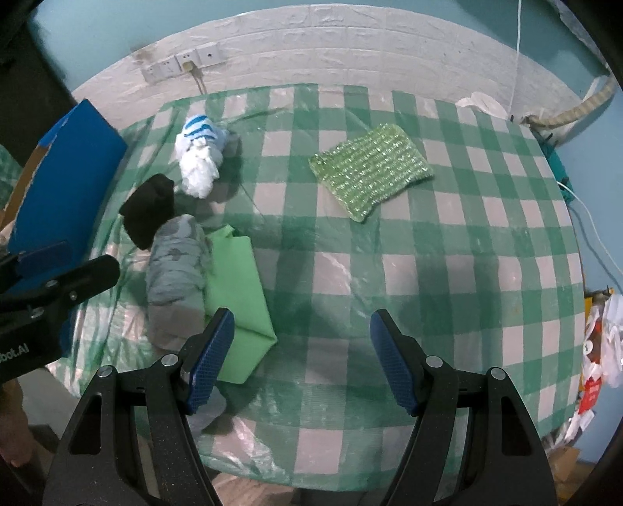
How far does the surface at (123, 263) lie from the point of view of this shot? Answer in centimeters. 19.7 cm
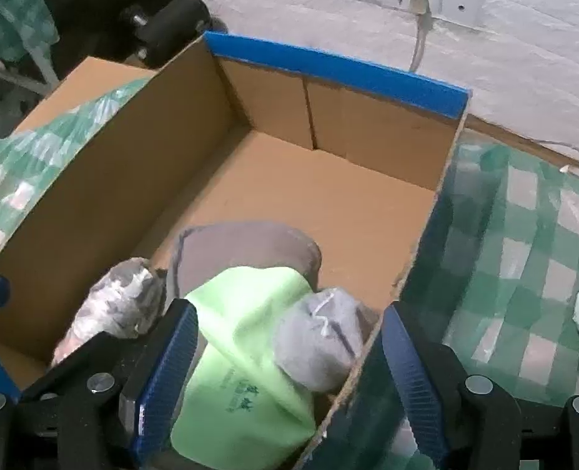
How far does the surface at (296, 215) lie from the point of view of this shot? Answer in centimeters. 31.8 cm
